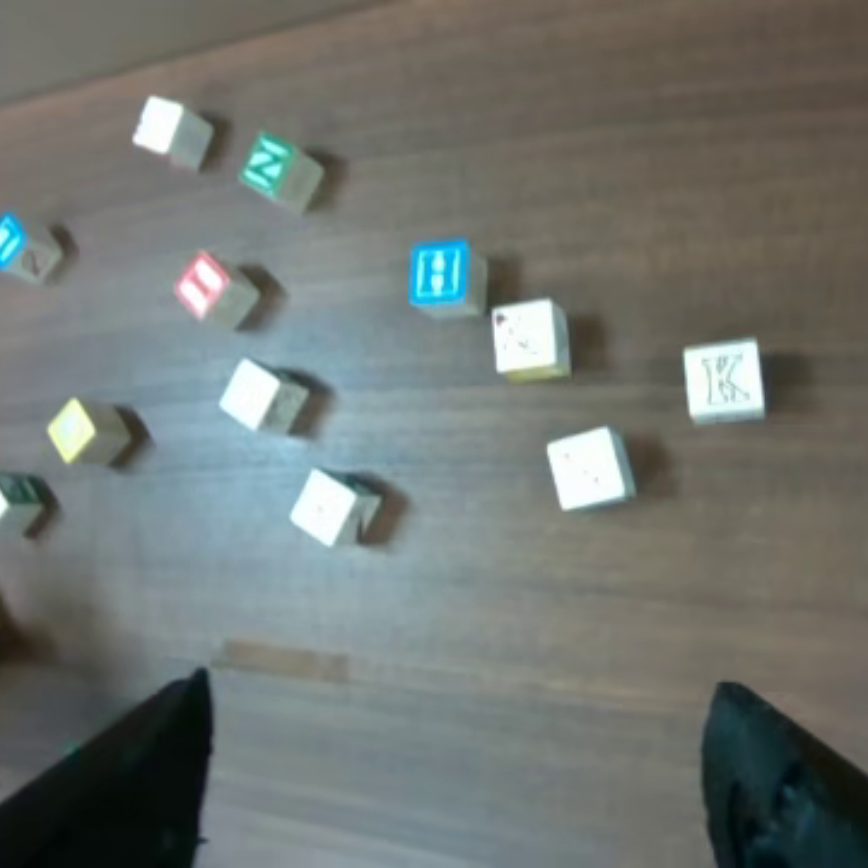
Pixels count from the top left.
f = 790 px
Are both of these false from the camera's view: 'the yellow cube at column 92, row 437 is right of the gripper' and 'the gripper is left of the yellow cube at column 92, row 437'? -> yes
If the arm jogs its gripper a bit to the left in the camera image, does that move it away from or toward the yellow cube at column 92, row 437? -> toward
